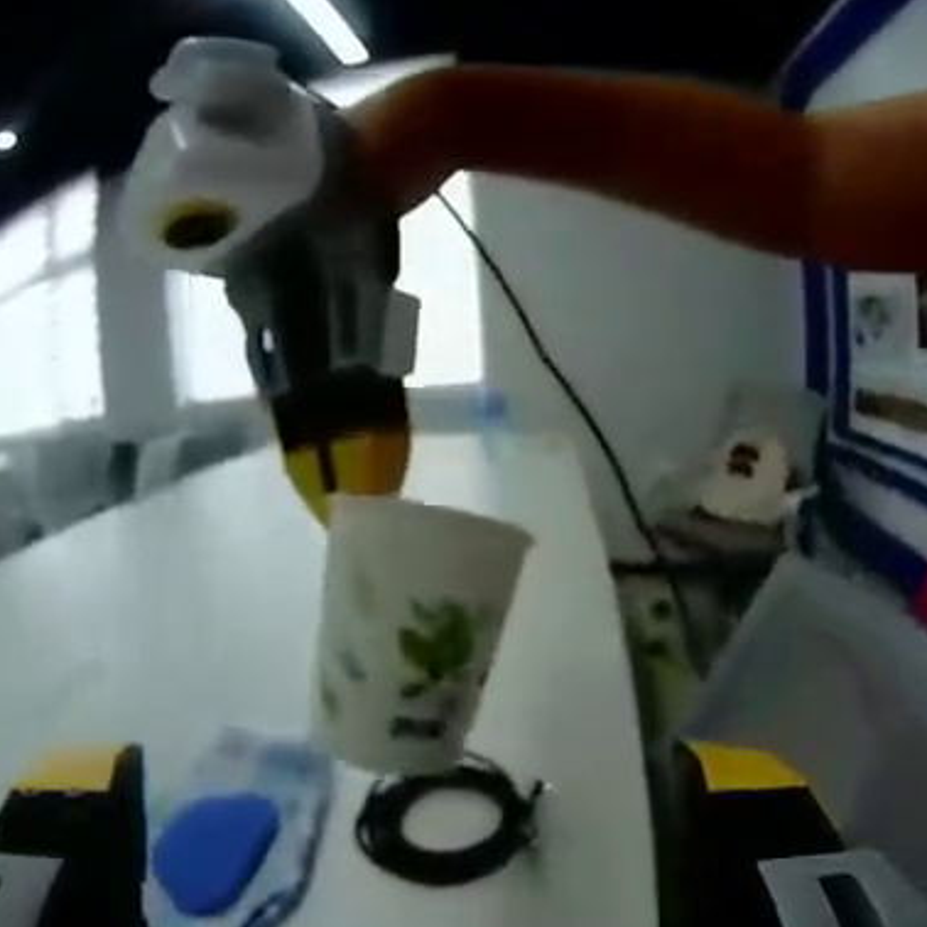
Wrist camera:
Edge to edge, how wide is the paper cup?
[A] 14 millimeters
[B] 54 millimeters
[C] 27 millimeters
[B]
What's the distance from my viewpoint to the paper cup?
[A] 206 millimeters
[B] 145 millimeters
[B]
